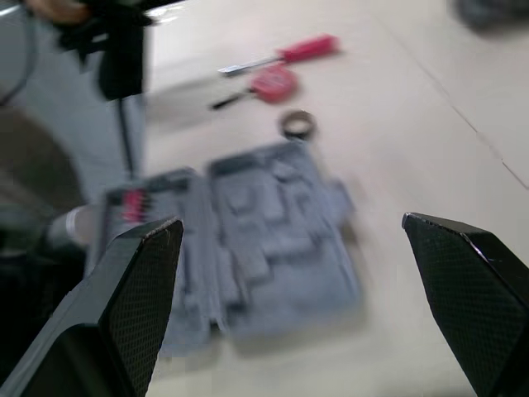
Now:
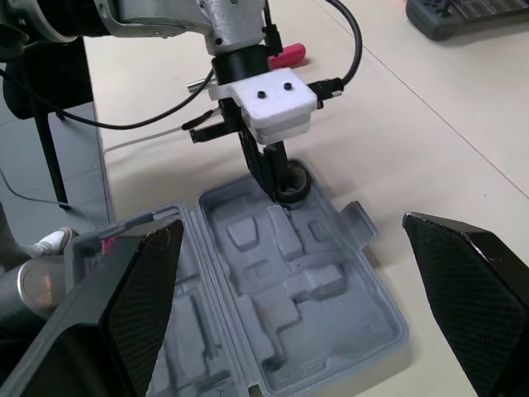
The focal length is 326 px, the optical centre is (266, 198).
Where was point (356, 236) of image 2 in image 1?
[335, 212]
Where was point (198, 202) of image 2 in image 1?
[208, 169]
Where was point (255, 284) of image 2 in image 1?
[239, 243]
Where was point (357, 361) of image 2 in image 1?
[305, 316]
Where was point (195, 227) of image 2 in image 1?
[201, 189]
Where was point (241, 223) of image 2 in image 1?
[239, 190]
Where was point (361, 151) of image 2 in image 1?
[364, 137]
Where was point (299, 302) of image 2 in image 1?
[272, 262]
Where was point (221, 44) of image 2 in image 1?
moved
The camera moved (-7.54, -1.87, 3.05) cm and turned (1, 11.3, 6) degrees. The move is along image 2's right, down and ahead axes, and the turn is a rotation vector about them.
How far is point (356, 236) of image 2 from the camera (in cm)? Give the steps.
Match in image 1: (335, 212)
Lens distortion: small
Without the rotation = (335, 212) rotated by (-1, -11.3, -6) degrees = (271, 214)
Disparity in x = 271 - 356 = -85 px
Pixels from centre = 271 - 266 = 5 px
Depth = (focal length * move right - pixels from centre * move ahead) / disparity = (326 * (-7.54) - 5 * 3.05) / (-85) = (-2458.04 - 15.25) / (-85) = -2473.29 / (-85) = 29.1 cm
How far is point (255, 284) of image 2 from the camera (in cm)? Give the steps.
Match in image 1: (239, 243)
Lens distortion: small
Without the rotation = (239, 243) rotated by (-1, -11.3, -6) degrees = (178, 257)
Disparity in x = 178 - 255 = -77 px
Pixels from centre = 178 - 266 = -88 px
Depth = (focal length * move right - pixels from centre * move ahead) / disparity = (326 * (-7.54) - (-88) * 3.05) / (-77) = (-2458.04 - (-268.4)) / (-77) = -2189.64 / (-77) = 28.4 cm
